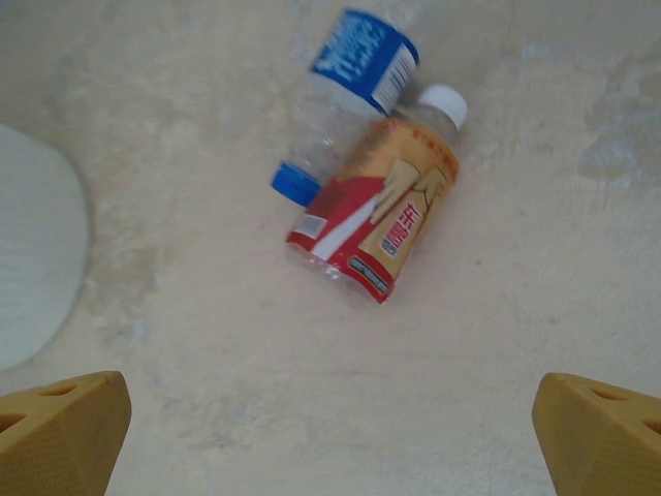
Query: Checking: how far is the white cap at (445,103) from my camera right now? Report lengths in centimeters.
Result: 23 cm
Query: how far apart the spot at pixel (306,455) and the white cap at (445,103)
Report lengths in centimeters.
Result: 23 cm
Query: which one closer to camera, the spot at pixel (206,317) or the spot at pixel (301,240)?
Result: the spot at pixel (301,240)
Query: Would you say the spot at pixel (576,407) sits under 5 cm away from the camera?
Result: no
Query: The spot at pixel (103,224) and the spot at pixel (280,280): which is further from the camera?
Result: the spot at pixel (103,224)
Query: Work out how far the spot at pixel (306,455) is from the camera's viewpoint. Report lengths in centimeters.
Result: 26 cm
Query: I want to know how far the spot at pixel (313,153) is from the camera. Report lengths in centimeters.
Result: 25 cm
